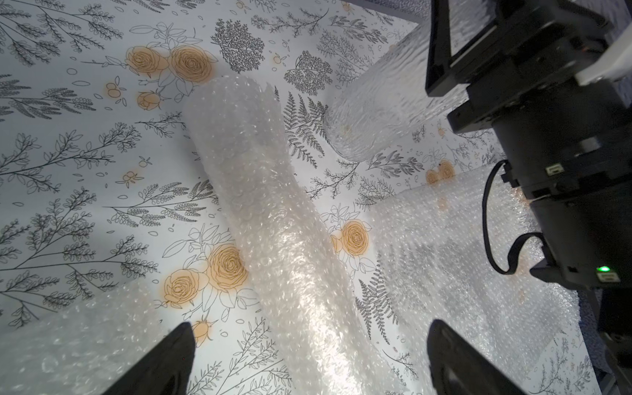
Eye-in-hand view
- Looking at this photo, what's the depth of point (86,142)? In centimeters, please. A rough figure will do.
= 19
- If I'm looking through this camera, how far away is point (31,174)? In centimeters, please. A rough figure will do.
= 18
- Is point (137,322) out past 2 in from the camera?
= Yes.
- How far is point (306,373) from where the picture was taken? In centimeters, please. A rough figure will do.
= 19
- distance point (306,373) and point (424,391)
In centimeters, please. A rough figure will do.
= 20
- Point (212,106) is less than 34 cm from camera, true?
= Yes.
